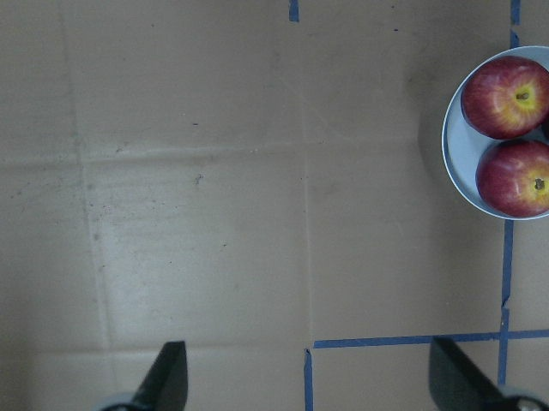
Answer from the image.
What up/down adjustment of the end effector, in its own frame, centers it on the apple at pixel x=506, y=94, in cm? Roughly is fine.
Up 14 cm.

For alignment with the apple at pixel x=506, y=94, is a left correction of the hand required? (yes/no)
No.

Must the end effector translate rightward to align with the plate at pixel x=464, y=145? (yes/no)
Yes.

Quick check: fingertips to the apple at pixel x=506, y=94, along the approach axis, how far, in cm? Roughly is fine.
22 cm.

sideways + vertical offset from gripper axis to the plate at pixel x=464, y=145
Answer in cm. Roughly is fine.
Right 19 cm, up 10 cm.

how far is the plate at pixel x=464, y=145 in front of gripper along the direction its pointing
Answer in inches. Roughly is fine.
11 in.

